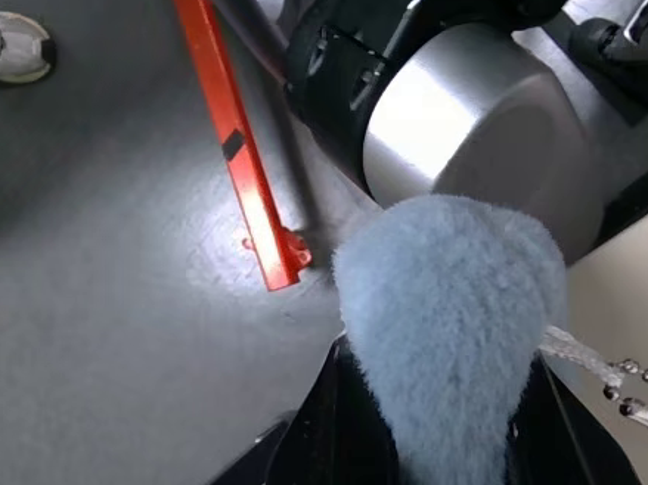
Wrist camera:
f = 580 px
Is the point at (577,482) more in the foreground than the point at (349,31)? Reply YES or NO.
YES
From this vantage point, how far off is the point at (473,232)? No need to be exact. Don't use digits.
seven centimetres
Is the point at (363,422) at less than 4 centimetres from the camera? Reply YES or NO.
NO
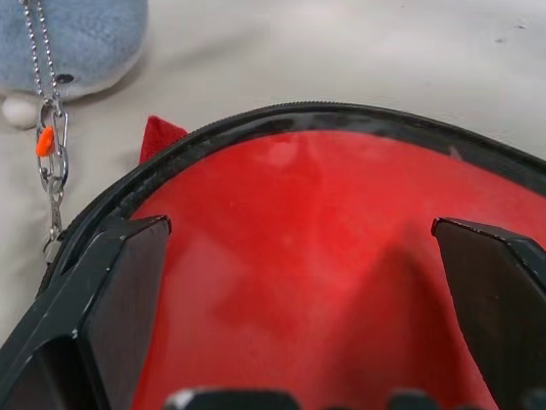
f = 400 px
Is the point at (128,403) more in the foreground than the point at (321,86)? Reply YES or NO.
YES
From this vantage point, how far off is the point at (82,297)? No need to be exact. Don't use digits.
six centimetres
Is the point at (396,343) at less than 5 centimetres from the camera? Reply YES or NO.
NO
